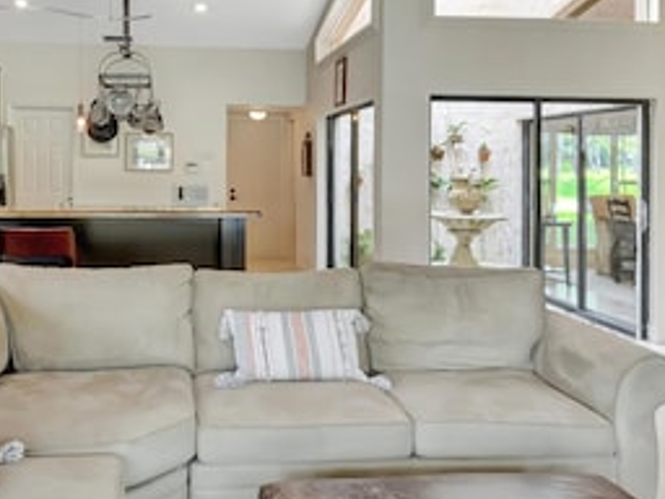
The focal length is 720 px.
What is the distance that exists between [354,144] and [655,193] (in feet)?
8.38

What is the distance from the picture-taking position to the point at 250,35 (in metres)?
7.96

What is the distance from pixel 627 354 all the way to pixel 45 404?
211 centimetres

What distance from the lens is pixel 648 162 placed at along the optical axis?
5.68 metres

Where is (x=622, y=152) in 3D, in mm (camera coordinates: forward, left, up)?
(5790, -2208, 788)

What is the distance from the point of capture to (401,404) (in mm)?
2799

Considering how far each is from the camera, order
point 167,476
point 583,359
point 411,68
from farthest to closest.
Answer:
1. point 411,68
2. point 583,359
3. point 167,476

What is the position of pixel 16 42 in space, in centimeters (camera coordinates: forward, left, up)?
(769, 361, 236)

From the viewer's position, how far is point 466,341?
324 centimetres

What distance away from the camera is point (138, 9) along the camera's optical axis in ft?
23.5

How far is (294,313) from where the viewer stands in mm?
3097

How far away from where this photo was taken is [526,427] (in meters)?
2.73

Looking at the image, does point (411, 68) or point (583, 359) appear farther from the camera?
point (411, 68)

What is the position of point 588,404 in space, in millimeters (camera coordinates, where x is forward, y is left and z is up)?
(2894, -938, -558)

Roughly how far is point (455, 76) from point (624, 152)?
150 cm

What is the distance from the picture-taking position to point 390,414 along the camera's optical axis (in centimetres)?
270

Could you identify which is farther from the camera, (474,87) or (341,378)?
(474,87)

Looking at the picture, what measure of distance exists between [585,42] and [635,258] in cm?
169

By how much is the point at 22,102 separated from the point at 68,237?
4.28 meters

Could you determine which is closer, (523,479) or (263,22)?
(523,479)

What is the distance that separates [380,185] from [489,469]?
9.50 feet

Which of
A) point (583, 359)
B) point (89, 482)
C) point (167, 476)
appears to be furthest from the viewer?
point (583, 359)

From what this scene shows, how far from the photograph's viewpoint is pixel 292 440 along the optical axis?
258cm
